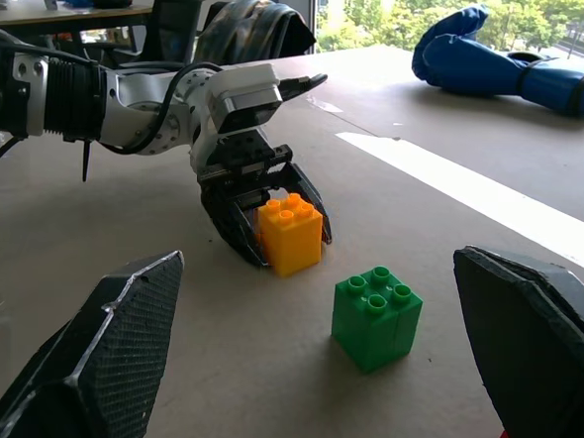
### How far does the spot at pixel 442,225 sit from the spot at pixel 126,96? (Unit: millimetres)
It's about 278 millimetres.

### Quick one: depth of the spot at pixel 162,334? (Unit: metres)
About 0.087 metres from the camera.

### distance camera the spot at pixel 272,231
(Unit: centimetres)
It's 25.9 centimetres away.

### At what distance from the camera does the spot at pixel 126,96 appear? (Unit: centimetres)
Its depth is about 31.6 centimetres.

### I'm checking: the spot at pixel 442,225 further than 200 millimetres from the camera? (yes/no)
yes

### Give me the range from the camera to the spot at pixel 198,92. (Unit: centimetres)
About 31.3 centimetres.

